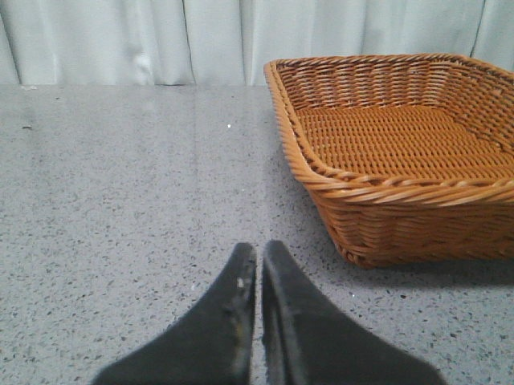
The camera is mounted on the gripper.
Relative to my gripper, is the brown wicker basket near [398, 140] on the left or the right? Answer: right
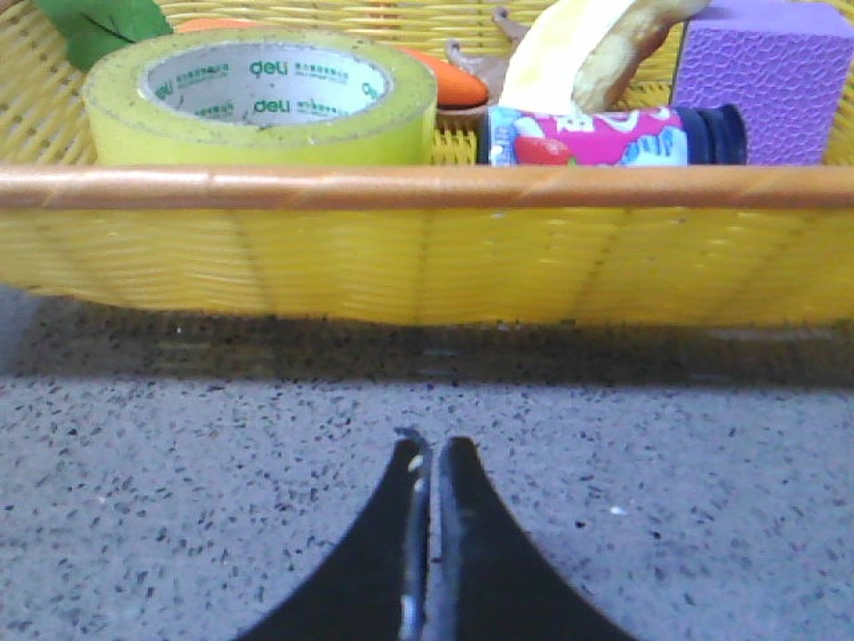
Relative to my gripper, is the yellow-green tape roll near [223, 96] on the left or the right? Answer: left
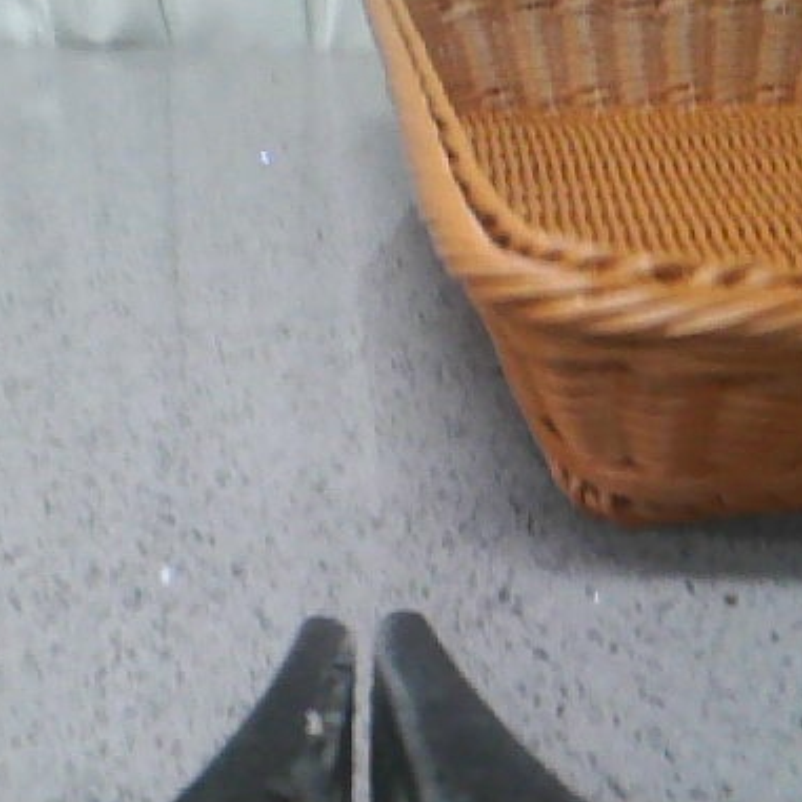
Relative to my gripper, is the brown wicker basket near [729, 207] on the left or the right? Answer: right
